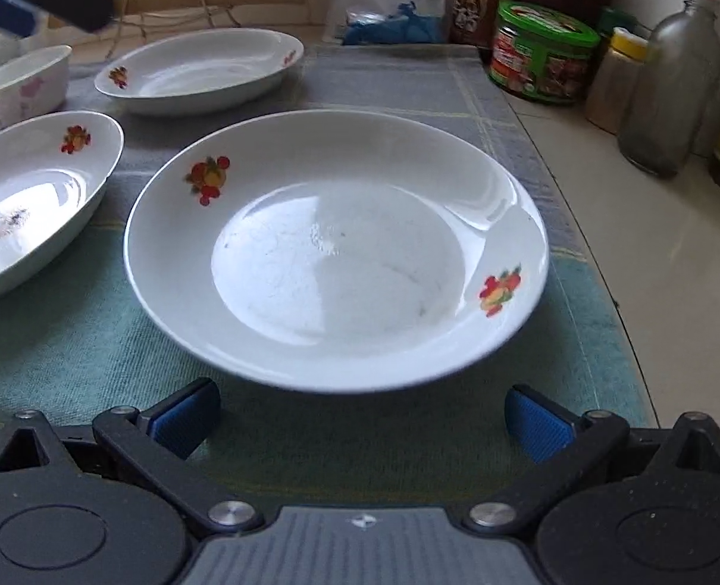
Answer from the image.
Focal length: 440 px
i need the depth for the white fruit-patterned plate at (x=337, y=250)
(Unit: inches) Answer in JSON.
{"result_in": 7.8}

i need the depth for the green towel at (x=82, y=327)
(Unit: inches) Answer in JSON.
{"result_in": 6.5}

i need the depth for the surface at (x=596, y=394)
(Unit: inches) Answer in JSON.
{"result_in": 5.9}

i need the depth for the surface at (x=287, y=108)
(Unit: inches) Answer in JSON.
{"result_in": 12.2}

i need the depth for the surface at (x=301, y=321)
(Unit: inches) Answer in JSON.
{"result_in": 6.7}

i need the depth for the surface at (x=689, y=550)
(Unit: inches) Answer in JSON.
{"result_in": 1.5}

